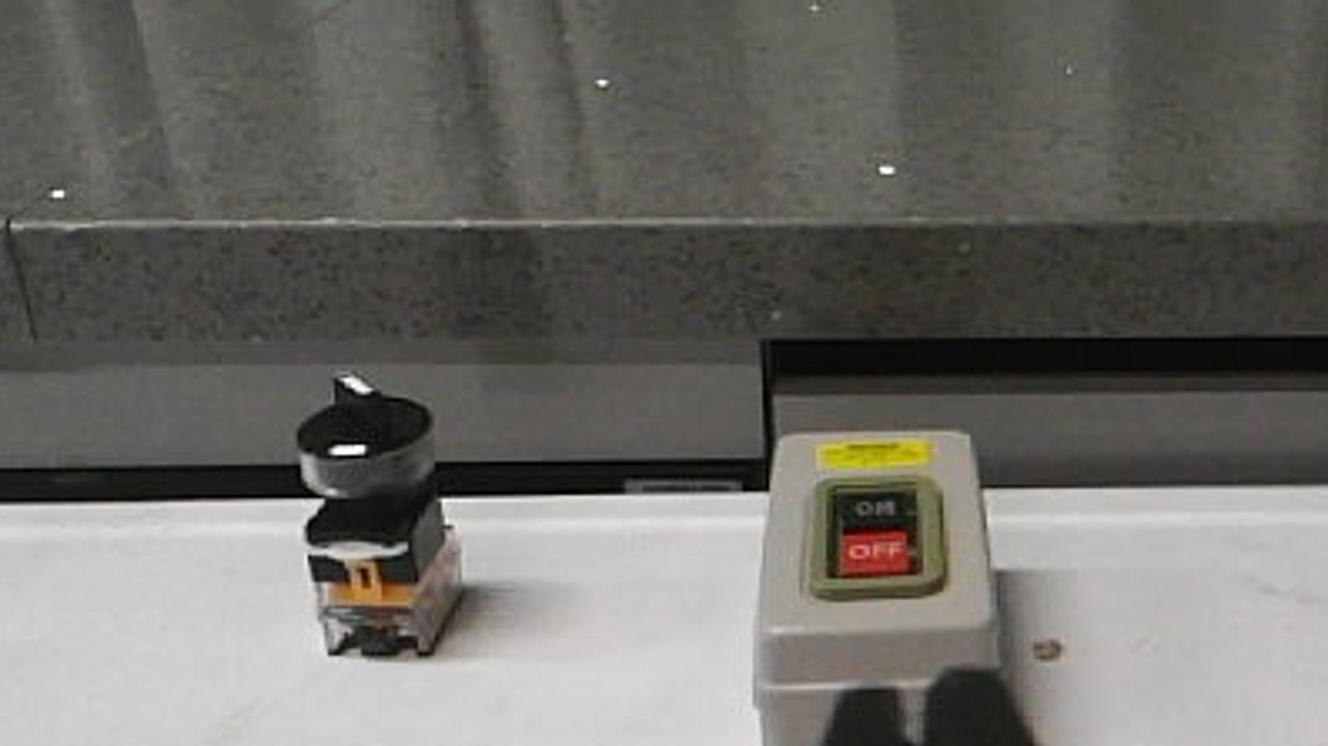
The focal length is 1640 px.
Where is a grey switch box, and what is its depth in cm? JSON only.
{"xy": [874, 560], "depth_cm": 41.4}
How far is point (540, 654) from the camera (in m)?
0.47
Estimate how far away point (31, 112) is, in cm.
62.4
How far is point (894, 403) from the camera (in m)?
0.55
